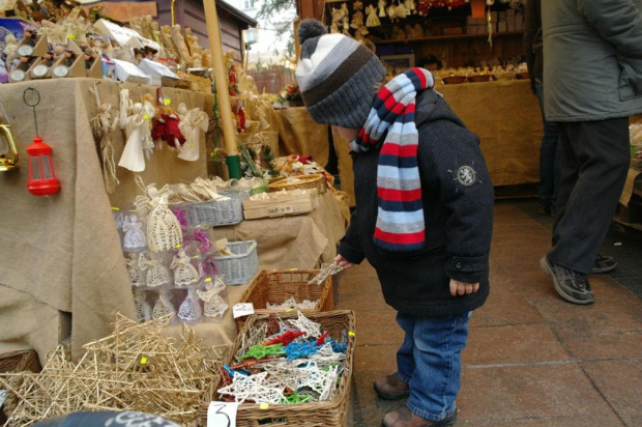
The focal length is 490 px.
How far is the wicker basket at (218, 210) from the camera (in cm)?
275.2
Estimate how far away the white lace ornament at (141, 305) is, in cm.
215.0
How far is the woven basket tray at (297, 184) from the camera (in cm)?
334.2
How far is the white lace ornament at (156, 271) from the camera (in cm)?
209.4
